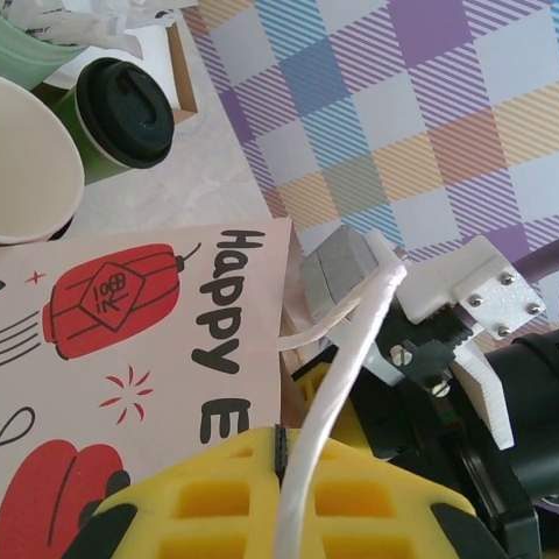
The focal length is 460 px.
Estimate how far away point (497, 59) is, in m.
0.590
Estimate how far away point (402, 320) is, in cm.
12.3
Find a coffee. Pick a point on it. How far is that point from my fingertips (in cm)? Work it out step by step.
Where the fingertips would meet: pixel (282, 454), depth ≈ 9.3 cm
Coffee: pixel (122, 117), depth ≈ 34.4 cm
Forward = object depth - fingertip depth = 34.4 - 9.3 = 25.1 cm
Right of the fingertips ≈ -11.9 cm
Down from the fingertips ≈ -15.9 cm
Distance = √(forward² + right² + down²) = √(25.1² + (-11.9)² + (-15.9)²) = 32.0 cm
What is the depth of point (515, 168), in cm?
64.0
